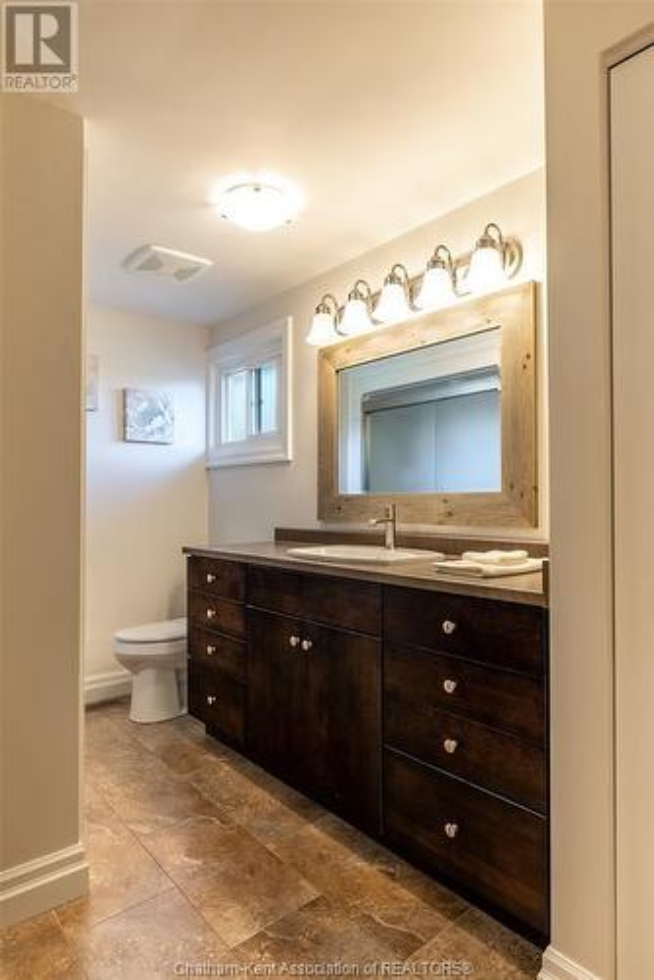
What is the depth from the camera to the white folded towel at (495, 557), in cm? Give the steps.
Opposite edges: (461, 558), (529, 557)
Real span across the view ≈ 20.5 cm
Span in pixels = √((529 − 461)² + (558 − 557)²) = 68 px
Focal length ≈ 590 px
Depth = focal length × real span ÷ span in pixels = 590 × 20.5 ÷ 68 = 177.9 cm
